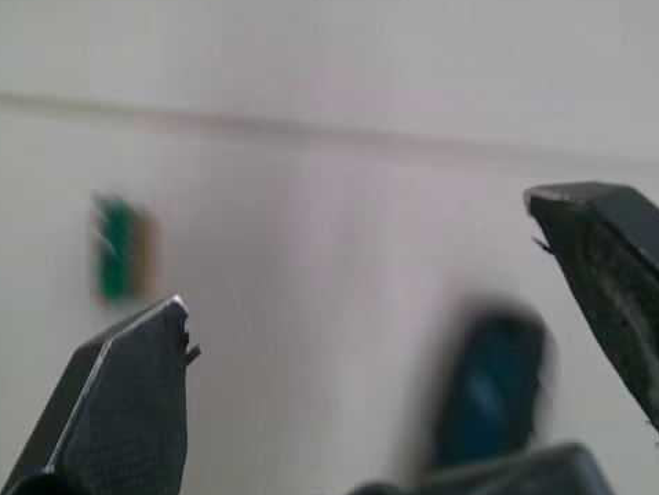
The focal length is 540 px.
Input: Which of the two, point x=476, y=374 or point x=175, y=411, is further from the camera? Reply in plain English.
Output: It's point x=476, y=374.
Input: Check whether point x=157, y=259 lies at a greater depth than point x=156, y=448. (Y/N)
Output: Y.
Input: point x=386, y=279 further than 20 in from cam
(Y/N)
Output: N.
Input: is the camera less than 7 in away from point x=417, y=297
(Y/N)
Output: N.
